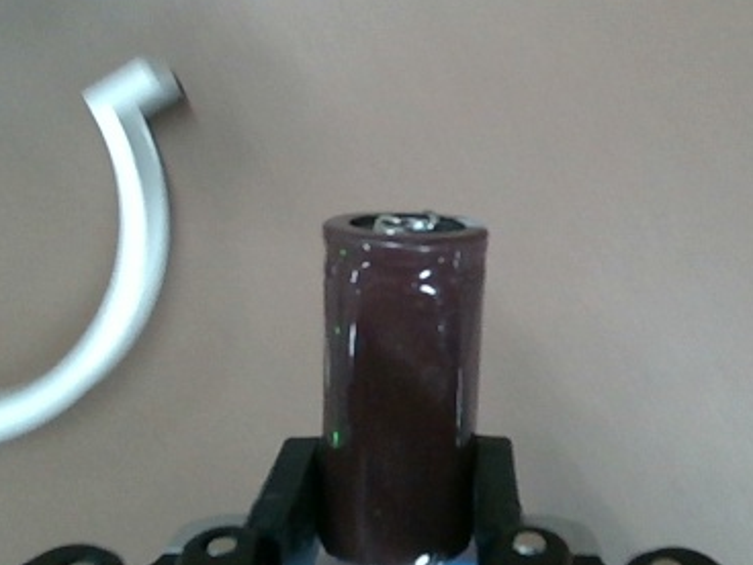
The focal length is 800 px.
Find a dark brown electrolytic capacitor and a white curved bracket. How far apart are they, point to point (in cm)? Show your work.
Dark brown electrolytic capacitor: pixel (406, 387), depth ~ 13.8 cm
White curved bracket: pixel (68, 379), depth ~ 28.5 cm
Offset across the image ~ 13.2 cm
Depth offset = 28.5 - 13.8 = 14.7 cm
Total distance = sqrt(offset across the image**2 + depth offset**2) = sqrt(13.2**2 + 14.7**2) = 19.8 cm
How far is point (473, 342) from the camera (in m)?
0.144
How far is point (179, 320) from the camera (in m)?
0.307
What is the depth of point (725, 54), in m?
0.305
